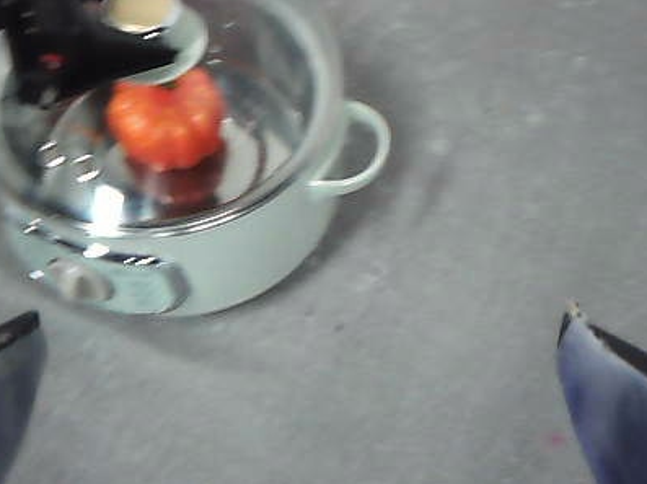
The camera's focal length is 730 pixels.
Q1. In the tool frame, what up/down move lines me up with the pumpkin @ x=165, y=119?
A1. 62 millimeters down

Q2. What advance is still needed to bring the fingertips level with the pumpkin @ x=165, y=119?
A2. 362 millimeters

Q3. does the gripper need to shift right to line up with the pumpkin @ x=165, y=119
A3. No

